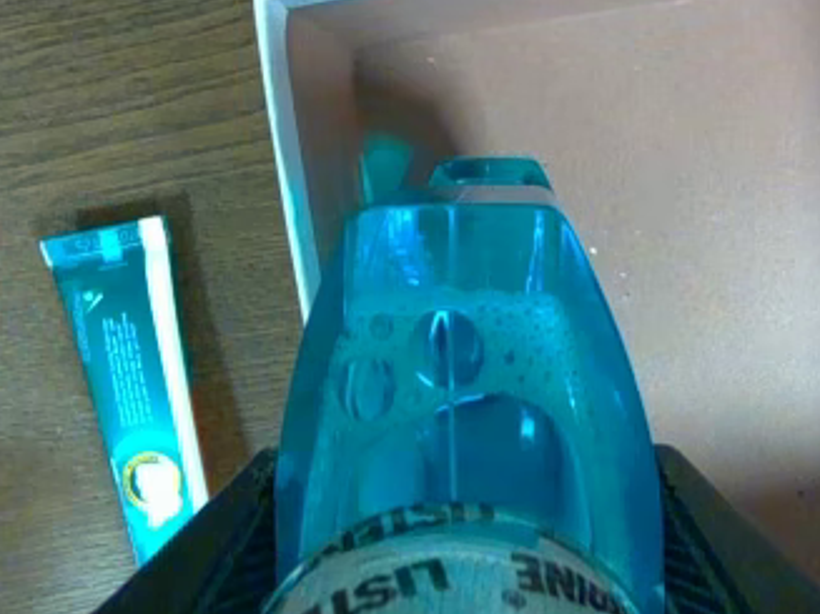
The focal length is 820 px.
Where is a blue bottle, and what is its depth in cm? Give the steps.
Location: (465, 399)
Opposite edges: (302, 350), (642, 411)
Apparent span = sqrt((642 - 302)^2 + (411 - 350)^2) = 345 px
Real span ≈ 3.4 cm
Distance from the camera = focal length * real span / apparent span = 820 * 3.4 / 345 = 8.1 cm
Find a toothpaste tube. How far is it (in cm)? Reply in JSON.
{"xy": [109, 261], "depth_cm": 22.0}
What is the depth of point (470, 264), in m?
0.077
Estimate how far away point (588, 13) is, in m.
0.219
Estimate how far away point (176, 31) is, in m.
0.224
